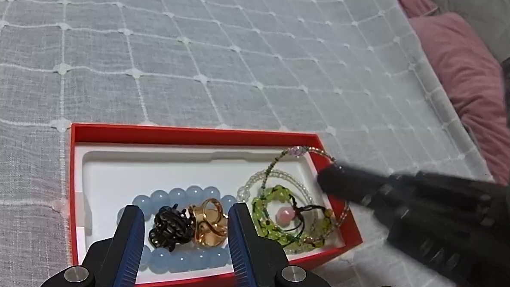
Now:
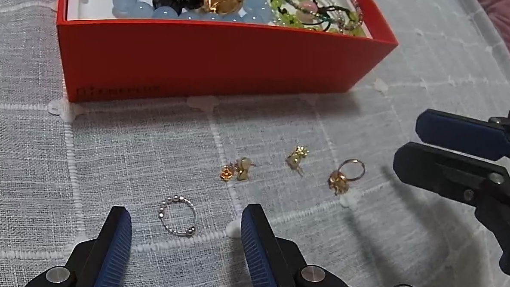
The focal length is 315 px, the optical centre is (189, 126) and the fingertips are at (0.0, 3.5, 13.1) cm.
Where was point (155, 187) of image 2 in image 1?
out of view
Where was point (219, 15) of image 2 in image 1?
[206, 249]
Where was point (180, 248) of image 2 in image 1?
out of view
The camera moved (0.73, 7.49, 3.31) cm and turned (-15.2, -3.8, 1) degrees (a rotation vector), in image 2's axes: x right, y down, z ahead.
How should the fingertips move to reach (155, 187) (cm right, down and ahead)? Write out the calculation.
Same point in image 1: out of view, so can't triangulate
Estimated depth ≈ 13.9 cm
Right of the camera = (x − centre x) × depth / focal length = (155 − 189) × 13.9 / 315 = -1.5 cm
Down from the camera = (y − centre y) × depth / focal length = (187 − 126) × 13.9 / 315 = 2.7 cm
From the fingertips = (right, down, depth) − fingertips = (-1.5, 2.7, 13.9) − (0.0, 3.5, 13.1) = (-1.5, -0.8, 0.8) cm
Would the fingertips close on that exact spot? maybe
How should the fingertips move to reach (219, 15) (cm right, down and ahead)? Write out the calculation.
Same point in image 1: (206, 249)
Lens distortion: too large to triangulate
Estimated depth ≈ 14.3 cm
Right of the camera ≈ 1.5 cm
Down from the camera ≈ -5.3 cm
From the fingertips = (right, down, depth) − fingertips = (1.5, -5.3, 14.3) − (0.0, 3.5, 13.1) = (1.5, -8.8, 1.2) cm
Would the fingertips close on that exact spot? no
